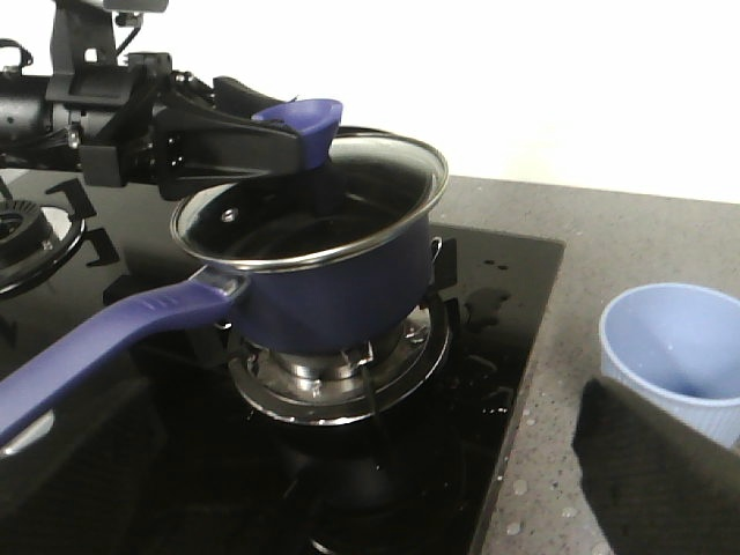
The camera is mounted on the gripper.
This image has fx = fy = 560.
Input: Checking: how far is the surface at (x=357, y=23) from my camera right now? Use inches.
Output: 22.3in
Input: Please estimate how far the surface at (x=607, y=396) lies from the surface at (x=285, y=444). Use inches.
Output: 12.7in
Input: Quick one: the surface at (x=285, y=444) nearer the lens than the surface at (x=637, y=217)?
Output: Yes
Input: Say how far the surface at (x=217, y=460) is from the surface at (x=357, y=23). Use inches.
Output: 16.7in
